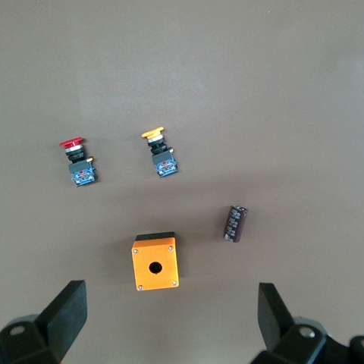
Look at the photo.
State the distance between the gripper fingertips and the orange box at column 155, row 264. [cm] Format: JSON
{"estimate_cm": 35.4}

